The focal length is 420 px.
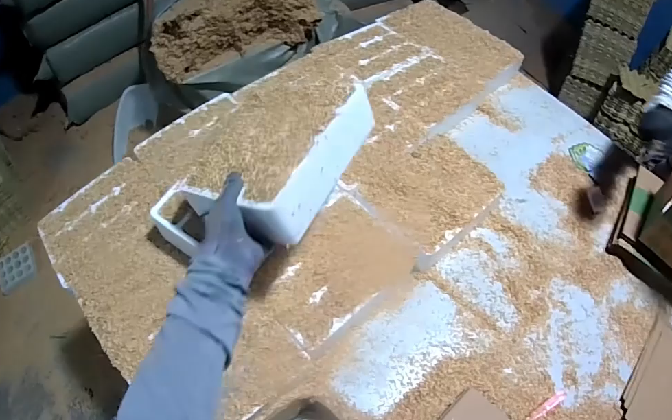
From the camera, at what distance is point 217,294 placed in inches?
15.29

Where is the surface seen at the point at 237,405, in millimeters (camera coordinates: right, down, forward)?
(-143, 266, 528)

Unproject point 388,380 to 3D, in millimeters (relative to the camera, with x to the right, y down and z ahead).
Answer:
(79, 268, 624)

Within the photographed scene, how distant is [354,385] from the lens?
2.045ft

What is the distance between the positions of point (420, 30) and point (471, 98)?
283mm

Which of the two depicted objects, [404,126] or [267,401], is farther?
[404,126]

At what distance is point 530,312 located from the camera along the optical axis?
69.9cm

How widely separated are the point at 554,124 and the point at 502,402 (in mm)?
753

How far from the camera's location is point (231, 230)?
1.449ft

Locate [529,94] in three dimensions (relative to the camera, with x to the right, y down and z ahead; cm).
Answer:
(52.4, -33.0, 104.7)

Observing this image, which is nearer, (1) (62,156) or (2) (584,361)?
(2) (584,361)

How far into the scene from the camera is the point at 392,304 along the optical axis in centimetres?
69.0

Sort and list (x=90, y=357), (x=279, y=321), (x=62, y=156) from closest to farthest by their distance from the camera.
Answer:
(x=279, y=321) → (x=90, y=357) → (x=62, y=156)

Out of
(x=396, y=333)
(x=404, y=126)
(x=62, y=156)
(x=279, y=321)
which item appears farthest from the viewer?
(x=62, y=156)

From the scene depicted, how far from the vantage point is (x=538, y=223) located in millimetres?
812

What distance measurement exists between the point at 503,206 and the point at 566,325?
11.20 inches

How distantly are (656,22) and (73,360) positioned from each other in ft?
10.13

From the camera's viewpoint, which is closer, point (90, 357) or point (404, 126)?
point (404, 126)

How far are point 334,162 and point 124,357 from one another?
0.42 m

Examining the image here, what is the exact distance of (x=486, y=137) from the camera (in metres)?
0.95

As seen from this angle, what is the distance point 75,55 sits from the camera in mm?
1713

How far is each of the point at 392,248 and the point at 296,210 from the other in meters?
0.24

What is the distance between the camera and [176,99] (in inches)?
69.26
